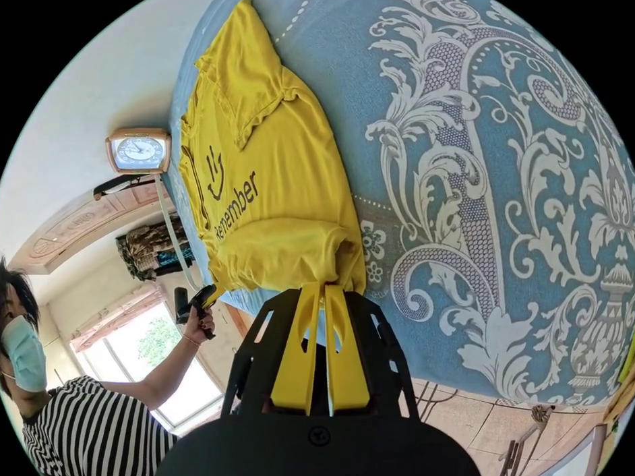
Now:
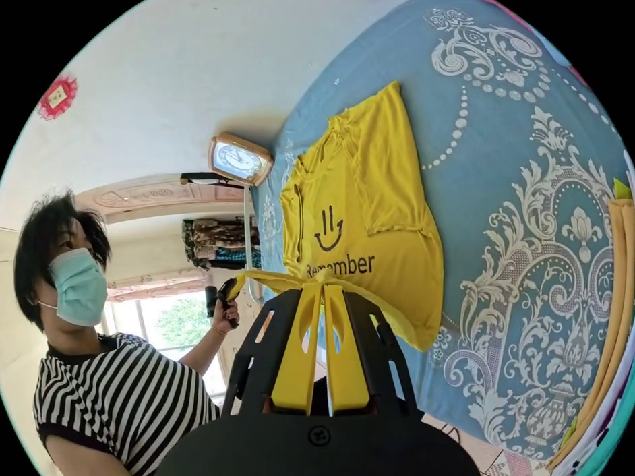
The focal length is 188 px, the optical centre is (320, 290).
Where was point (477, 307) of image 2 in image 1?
[410, 156]
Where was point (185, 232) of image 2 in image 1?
[121, 249]
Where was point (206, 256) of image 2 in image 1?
[149, 266]
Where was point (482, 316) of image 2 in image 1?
[425, 168]
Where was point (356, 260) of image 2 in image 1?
[242, 190]
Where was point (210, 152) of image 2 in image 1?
[109, 154]
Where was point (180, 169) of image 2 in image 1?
[90, 186]
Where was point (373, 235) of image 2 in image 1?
[246, 146]
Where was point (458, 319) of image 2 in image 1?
[384, 194]
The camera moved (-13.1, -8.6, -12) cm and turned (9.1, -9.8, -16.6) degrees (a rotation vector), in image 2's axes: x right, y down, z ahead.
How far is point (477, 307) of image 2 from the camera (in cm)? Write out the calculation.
Match in image 1: (410, 156)
Lens distortion: too large to triangulate
Depth by eye ~ 23.2 cm
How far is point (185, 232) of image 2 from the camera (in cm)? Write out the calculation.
Match in image 1: (121, 249)
Lens distortion: too large to triangulate
Depth by eye ~ 220.5 cm
